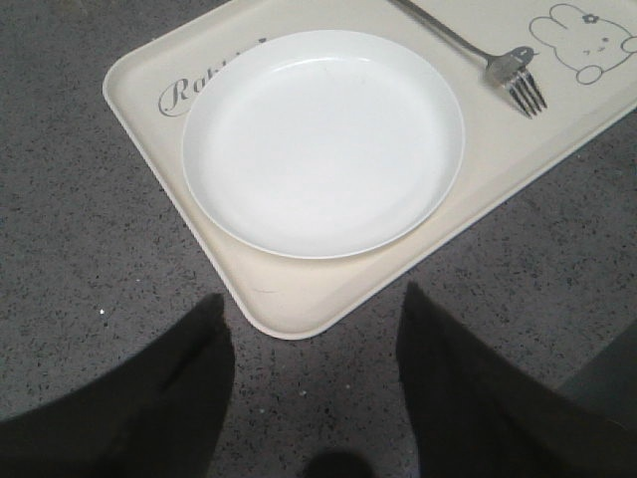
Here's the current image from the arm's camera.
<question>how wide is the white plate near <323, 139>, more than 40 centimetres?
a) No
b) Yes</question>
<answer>a</answer>
